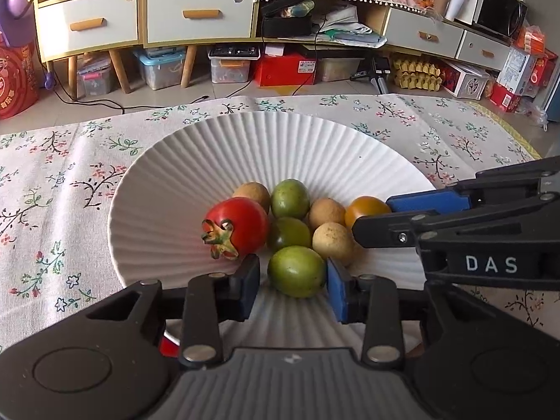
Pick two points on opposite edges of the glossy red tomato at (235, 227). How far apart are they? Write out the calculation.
Physical size: about 3.8 cm
Edge pixels: (203, 242), (266, 214)
Size in the image = sqrt((266 - 203)^2 + (242 - 214)^2) = 69 px
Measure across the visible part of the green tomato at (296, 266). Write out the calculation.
Physical size: about 2.8 cm
Edge pixels: (296, 246), (296, 298)
Size in the image = 298 - 246 = 52 px
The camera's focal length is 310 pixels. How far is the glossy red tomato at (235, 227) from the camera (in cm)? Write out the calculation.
Distance from the camera = focal length * physical size / size in the image = 310 * 3.8 / 69 = 17.1 cm
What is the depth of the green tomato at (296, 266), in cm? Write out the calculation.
Distance from the camera = focal length * physical size / size in the image = 310 * 2.8 / 52 = 16.7 cm
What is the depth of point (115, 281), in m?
0.166
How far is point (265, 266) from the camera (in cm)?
18.2
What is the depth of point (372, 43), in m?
1.096
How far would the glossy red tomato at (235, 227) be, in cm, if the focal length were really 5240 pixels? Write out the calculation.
Distance from the camera = focal length * physical size / size in the image = 5240 * 3.8 / 69 = 288.6 cm
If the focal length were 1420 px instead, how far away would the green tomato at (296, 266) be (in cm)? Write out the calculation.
Distance from the camera = focal length * physical size / size in the image = 1420 * 2.8 / 52 = 76.5 cm
